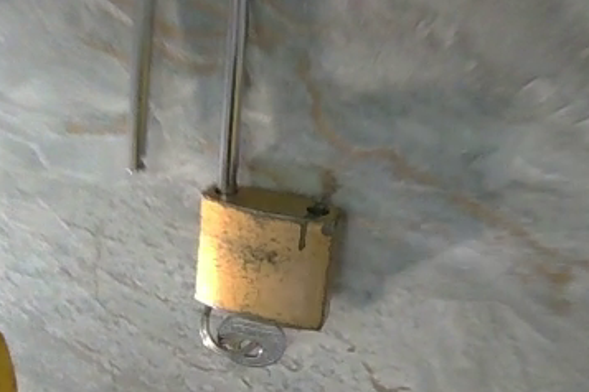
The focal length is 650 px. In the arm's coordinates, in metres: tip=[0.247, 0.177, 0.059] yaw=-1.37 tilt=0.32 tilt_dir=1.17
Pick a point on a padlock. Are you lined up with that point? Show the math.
Padlock: at (264, 254)
Spot straight below the gripper: (389, 222)
Gap right in the picture ≈ -0.024 m
Gap up in the picture ≈ -0.004 m
Picture right, in the arm's axes = (cos(yaw), sin(yaw)) = (cos(-1.37), sin(-1.37)) = (0.199, -0.980)
Picture up, in the arm's axes = (-sin(yaw), cos(yaw)) = (0.980, 0.199)
Move = gap right × picture right + gap up × picture up = -0.024 × (0.199, -0.980) + (-0.004) × (0.980, 0.199) = (-0.009, 0.023) m
Goal = tip + move = (0.247, 0.177) + (-0.009, 0.023) = (0.238, 0.200) m
Distance to move = √((-0.009)² + 0.023²) = 0.025 m
Lined up (within 0.02 m)? 0.025 ≥ 0.02, so no
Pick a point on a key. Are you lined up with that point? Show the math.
Key: at (243, 338)
Spot straight below the gripper: (389, 222)
Gap right in the picture ≈ -0.036 m
Gap up in the picture ≈ -0.035 m
Picture right, in the arm's axes = (cos(yaw), sin(yaw)) = (cos(-1.37), sin(-1.37)) = (0.199, -0.980)
Picture up, in the arm's axes = (-sin(yaw), cos(yaw)) = (0.980, 0.199)
Move = gap right × picture right + gap up × picture up = -0.036 × (0.199, -0.980) + (-0.035) × (0.980, 0.199) = (-0.041, 0.028) m
Goal = tip + move = (0.247, 0.177) + (-0.041, 0.028) = (0.206, 0.205) m
Distance to move = √((-0.041)² + 0.028²) = 0.050 m
Lined up (within 0.02 m)? 0.050 ≥ 0.02, so no
